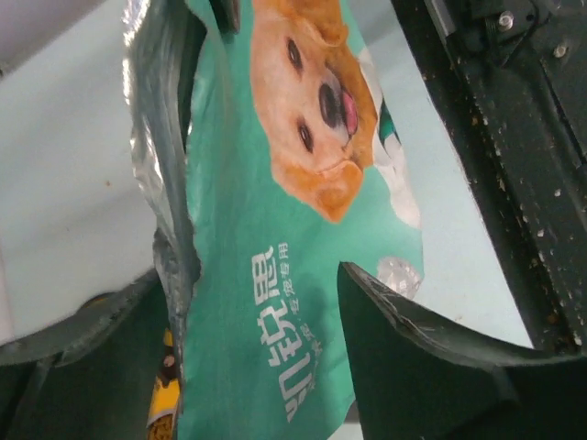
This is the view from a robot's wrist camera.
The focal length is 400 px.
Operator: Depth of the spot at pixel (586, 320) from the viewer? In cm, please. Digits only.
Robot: 36.1
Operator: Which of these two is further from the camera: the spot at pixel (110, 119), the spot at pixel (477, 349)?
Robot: spot at pixel (110, 119)
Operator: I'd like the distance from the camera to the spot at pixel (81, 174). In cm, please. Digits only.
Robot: 58.1
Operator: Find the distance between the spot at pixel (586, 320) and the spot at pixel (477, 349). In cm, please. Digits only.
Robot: 37.1
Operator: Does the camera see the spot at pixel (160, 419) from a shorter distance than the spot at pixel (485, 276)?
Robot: no
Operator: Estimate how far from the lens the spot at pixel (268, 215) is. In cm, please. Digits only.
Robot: 14.8
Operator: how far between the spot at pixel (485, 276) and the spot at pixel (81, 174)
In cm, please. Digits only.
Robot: 55.8
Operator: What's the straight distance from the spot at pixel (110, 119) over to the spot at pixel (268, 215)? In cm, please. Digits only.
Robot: 51.7
